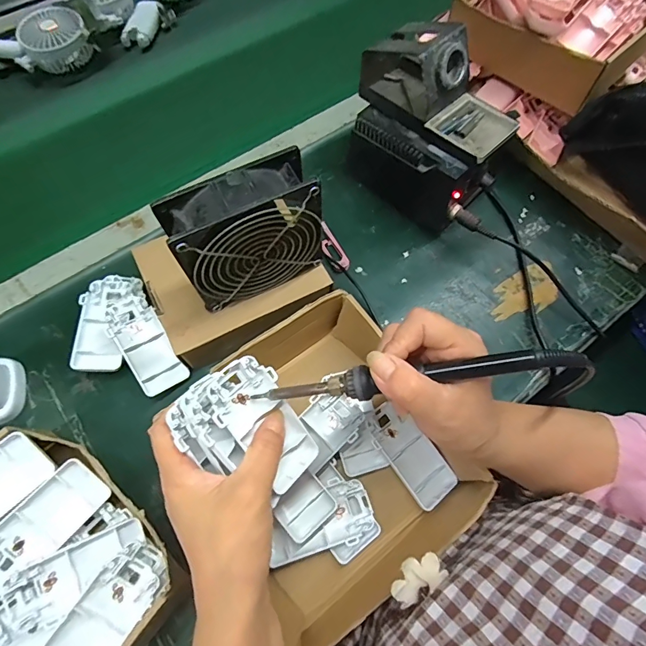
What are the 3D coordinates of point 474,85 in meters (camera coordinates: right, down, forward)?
(0.217, -0.339, 0.590)

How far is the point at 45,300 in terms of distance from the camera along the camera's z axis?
0.436 metres

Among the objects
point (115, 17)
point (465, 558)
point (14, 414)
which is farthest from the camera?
point (115, 17)

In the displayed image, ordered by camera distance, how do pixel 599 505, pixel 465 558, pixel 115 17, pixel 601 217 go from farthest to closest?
pixel 115 17 → pixel 601 217 → pixel 465 558 → pixel 599 505

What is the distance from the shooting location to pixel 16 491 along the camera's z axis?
324mm

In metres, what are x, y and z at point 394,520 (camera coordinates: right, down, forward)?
(0.065, 0.180, 0.375)

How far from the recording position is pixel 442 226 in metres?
0.485

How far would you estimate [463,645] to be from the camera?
0.231 m

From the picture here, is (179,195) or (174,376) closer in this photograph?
(179,195)

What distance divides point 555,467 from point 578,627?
4.75 inches

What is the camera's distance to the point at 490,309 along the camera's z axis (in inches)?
18.21

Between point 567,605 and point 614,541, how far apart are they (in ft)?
0.150

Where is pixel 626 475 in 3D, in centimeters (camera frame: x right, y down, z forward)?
(23.1, 11.6, 31.4)

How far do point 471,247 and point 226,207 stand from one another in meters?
0.309

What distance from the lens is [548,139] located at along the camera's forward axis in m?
0.540

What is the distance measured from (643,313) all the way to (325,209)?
1166 mm

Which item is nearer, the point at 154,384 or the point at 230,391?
the point at 230,391

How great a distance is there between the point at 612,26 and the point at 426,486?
55.0cm

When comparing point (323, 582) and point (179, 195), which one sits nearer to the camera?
point (179, 195)

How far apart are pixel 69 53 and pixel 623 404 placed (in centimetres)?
157.7

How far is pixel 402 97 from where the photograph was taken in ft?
1.507

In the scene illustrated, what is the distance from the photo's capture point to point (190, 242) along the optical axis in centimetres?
29.4

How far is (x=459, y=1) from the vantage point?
519mm
